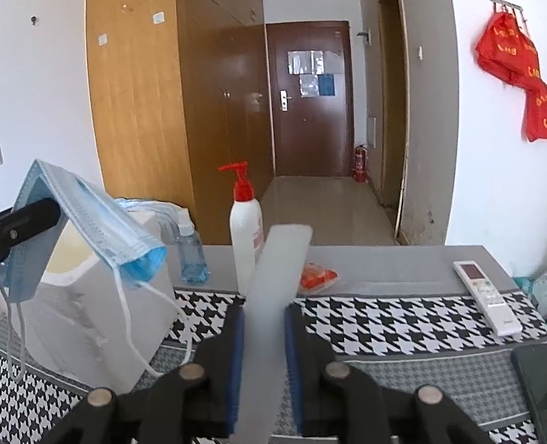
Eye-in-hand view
Could you check which is nearer to the camera, the spot at [316, 413] or the spot at [118, 186]?
the spot at [316, 413]
How far into the scene is the spot at [182, 83], counting from the camera?
about 1.32 meters
What's the camera's distance to the spot at [387, 43]?
about 2.23 meters
how far between the spot at [387, 43] and the spot at [118, 186]
about 2.44 meters
Is the spot at [380, 58] nearer the camera than the spot at [505, 214] is? Yes or no?
no
